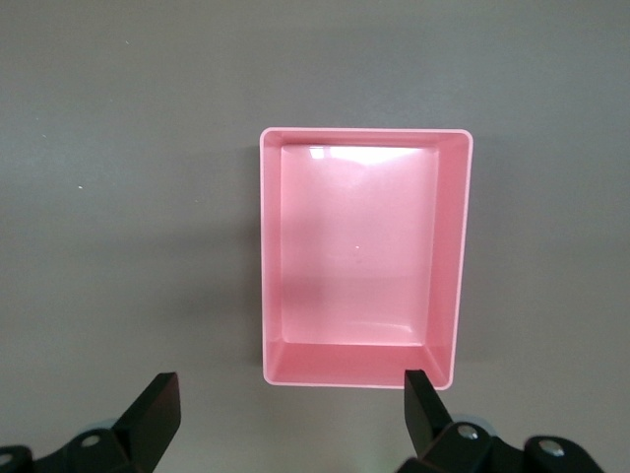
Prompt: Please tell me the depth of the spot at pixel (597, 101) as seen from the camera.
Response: 500 mm

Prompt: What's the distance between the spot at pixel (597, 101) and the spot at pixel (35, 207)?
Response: 804 mm

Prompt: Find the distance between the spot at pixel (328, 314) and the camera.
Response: 576 mm

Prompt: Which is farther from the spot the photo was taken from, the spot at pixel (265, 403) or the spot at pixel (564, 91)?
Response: the spot at pixel (265, 403)

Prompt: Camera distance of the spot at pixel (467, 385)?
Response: 586 mm

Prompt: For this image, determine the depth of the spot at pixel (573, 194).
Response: 524 mm

